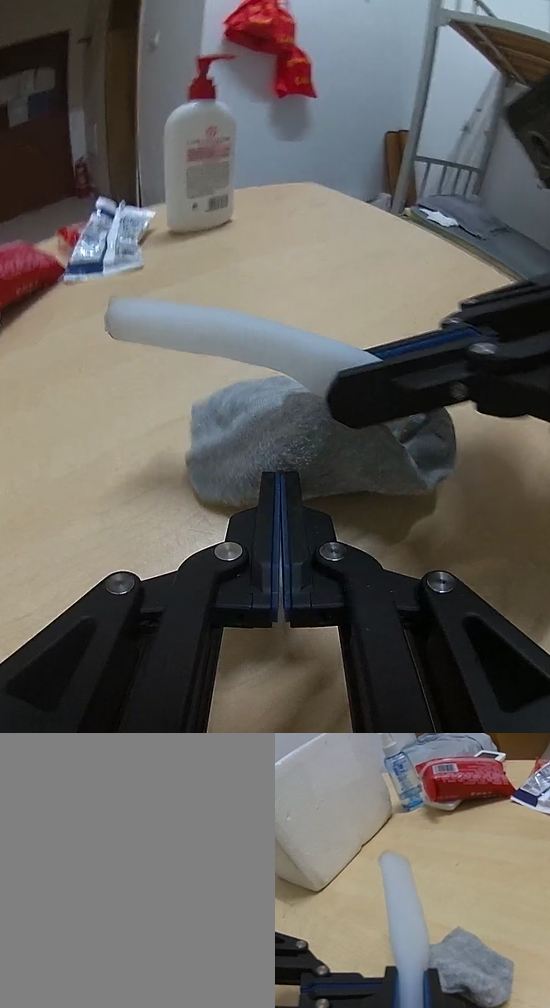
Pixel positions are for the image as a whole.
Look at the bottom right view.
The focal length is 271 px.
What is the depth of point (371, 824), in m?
0.36
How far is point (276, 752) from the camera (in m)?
1.01
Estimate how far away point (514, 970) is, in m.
0.17
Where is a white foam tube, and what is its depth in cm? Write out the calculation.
Position in the image: (406, 923)
Edges: (390, 944), (428, 940)
Span in pixels = √((428 − 390)² + (944 − 940)²) = 38 px
Physical span ≈ 1.7 cm
Distance from the camera = focal length × physical span ÷ span in pixels = 271 × 1.7 ÷ 38 = 12.1 cm
